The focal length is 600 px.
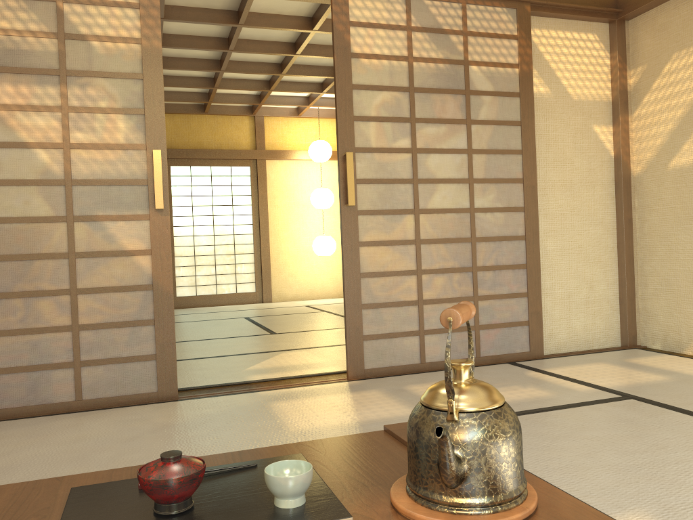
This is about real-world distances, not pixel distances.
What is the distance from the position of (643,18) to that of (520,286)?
198 centimetres

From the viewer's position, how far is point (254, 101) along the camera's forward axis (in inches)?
337

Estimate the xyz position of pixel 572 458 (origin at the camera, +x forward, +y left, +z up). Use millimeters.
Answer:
(2016, -758, -665)

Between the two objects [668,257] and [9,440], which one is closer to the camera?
[9,440]

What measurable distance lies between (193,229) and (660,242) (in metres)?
6.69

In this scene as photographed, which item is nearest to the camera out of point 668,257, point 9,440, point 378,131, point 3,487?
point 3,487

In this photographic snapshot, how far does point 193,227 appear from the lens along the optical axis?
900cm

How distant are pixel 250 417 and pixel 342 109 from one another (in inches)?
69.5

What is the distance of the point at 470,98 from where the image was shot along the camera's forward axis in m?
3.67

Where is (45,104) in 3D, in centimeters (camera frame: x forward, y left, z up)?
(294, 147, 76)

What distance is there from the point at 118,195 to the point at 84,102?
485 millimetres

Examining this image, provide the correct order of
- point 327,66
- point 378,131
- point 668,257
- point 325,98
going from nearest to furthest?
point 378,131, point 668,257, point 327,66, point 325,98

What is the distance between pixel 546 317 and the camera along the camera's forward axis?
13.0 ft

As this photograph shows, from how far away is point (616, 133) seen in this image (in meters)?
4.11

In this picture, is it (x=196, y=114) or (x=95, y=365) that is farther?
(x=196, y=114)

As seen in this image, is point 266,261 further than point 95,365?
Yes

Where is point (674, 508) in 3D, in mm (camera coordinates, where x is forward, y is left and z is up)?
(1603, -876, -664)

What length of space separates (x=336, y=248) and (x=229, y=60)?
3.64 m

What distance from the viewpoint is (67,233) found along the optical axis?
117 inches

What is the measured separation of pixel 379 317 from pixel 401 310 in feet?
0.48

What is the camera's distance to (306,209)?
9554 millimetres

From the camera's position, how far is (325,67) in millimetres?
7394

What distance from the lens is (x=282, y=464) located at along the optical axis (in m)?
0.94
